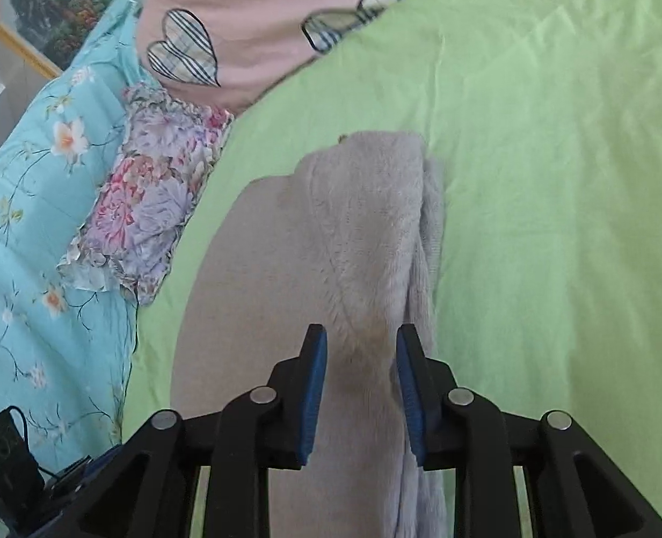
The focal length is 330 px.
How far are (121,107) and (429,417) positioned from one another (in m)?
0.798

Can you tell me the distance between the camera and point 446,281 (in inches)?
7.32

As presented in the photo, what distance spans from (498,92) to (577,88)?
2.62 inches

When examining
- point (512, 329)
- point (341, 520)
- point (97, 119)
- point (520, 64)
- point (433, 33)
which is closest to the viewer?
point (341, 520)

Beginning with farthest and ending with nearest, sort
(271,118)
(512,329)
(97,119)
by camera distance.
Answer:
(97,119) > (271,118) > (512,329)

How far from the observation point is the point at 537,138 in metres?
0.177

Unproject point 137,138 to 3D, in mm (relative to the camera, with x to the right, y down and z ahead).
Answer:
(-411, -262, 564)

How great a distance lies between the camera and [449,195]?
8.24 inches

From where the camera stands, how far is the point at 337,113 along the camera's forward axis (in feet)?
1.127

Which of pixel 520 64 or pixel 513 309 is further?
pixel 520 64

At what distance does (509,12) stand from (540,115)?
14.4 cm

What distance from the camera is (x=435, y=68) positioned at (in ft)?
0.845

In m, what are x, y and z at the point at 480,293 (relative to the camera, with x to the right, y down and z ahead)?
(0.082, 0.014, 0.169)

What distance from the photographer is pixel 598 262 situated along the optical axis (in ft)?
0.413

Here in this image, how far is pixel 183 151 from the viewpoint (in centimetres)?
60.5

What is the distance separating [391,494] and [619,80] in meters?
0.279

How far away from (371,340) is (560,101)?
0.211 m

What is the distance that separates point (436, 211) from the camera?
0.637 feet

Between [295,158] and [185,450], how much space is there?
1.147 feet

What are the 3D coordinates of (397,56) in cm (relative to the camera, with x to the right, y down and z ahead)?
(7.0, -23.6, 30.5)

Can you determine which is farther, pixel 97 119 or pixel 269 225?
pixel 97 119

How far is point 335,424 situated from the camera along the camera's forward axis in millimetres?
132

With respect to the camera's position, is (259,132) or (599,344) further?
(259,132)
